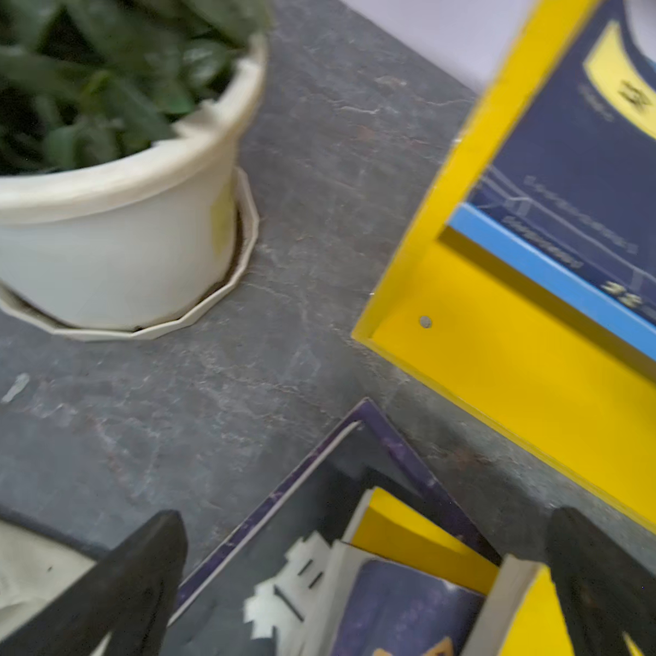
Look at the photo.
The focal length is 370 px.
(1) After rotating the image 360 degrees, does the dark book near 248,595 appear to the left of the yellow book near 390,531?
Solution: Yes.
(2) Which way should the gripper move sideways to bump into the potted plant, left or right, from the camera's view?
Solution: Left.
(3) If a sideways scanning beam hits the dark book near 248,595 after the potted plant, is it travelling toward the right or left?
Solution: Right.
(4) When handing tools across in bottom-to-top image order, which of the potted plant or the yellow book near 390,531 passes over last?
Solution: The potted plant.
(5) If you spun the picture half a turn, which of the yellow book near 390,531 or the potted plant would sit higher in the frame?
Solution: The yellow book.
